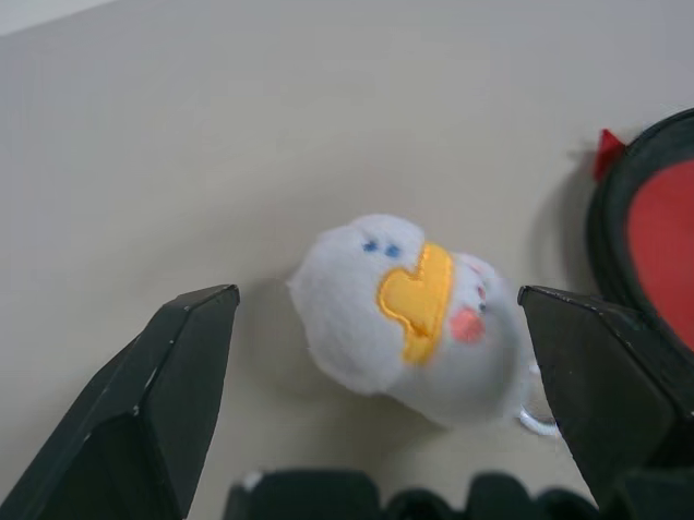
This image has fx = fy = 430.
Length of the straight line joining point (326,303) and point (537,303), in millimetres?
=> Around 51mm.
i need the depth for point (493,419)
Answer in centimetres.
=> The camera is 11.6cm from point (493,419).
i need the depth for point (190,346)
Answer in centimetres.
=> About 7.3cm from the camera.
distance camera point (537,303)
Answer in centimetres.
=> Its depth is about 9.9cm.
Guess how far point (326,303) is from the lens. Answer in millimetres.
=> 111mm from the camera.
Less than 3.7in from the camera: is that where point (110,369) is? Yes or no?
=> Yes.
